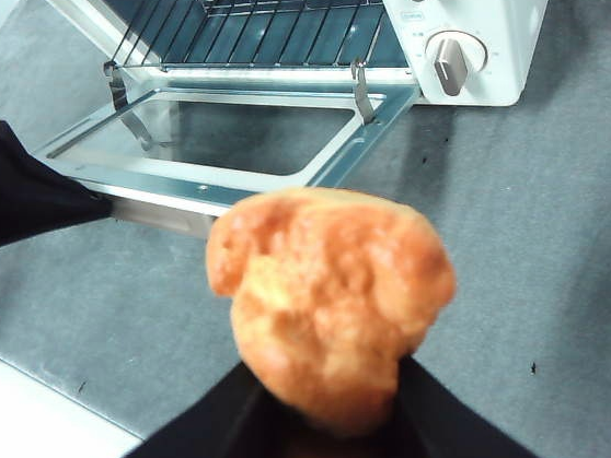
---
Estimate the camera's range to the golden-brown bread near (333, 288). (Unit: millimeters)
The range from the camera to the golden-brown bread near (333, 288) is 85 mm.
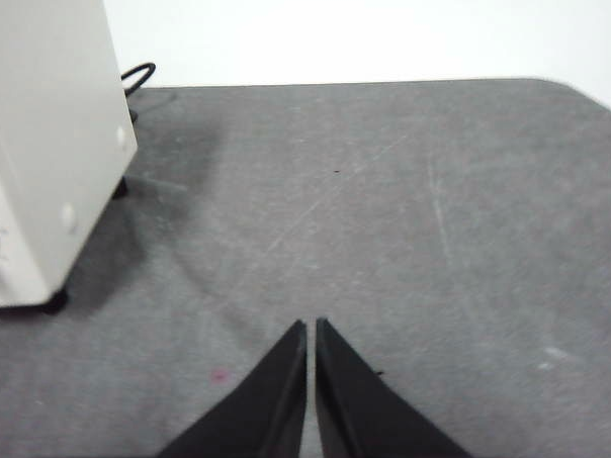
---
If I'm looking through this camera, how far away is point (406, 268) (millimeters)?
From the viewpoint of this photo, point (406, 268) is 326 mm away.
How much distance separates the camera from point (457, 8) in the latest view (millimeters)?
The range from the camera to point (457, 8) in the latest view is 629 mm.
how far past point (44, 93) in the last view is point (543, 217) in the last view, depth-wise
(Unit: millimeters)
From the camera, point (543, 217) in the last view is more distant than point (44, 93) in the last view by 120 mm.
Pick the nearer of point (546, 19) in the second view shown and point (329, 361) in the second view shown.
Of point (546, 19) in the second view shown and point (329, 361) in the second view shown, the one in front from the camera's view is point (329, 361) in the second view shown.
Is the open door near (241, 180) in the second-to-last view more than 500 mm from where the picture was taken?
No.
